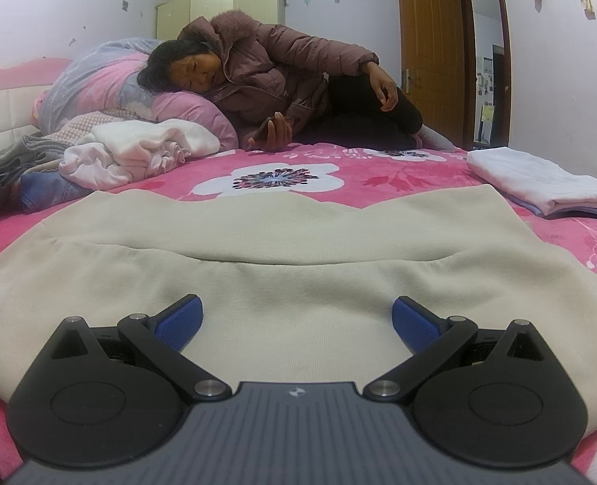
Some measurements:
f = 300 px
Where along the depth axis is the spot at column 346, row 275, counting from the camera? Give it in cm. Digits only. 15.6
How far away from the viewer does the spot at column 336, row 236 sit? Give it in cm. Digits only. 19.1
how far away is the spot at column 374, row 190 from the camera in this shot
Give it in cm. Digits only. 41.9
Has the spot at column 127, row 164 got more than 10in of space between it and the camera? yes
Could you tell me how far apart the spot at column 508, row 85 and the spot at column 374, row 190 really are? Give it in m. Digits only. 1.981
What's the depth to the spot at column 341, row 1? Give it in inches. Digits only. 77.6
